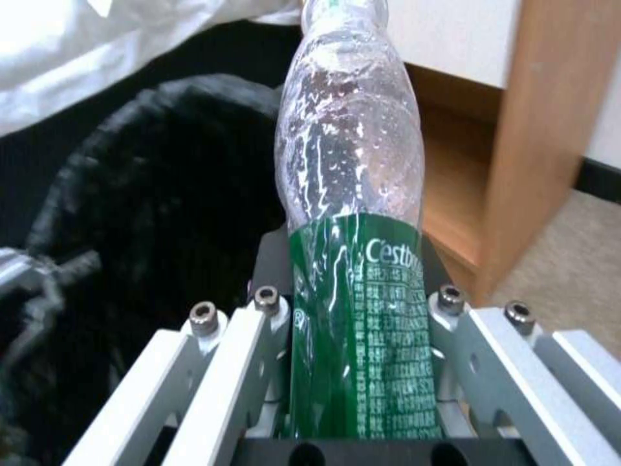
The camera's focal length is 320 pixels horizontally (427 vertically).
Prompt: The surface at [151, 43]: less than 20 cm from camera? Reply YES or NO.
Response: NO

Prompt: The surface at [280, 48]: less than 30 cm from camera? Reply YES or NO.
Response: NO

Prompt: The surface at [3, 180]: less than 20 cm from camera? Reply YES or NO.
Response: NO

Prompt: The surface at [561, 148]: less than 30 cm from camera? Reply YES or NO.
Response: NO

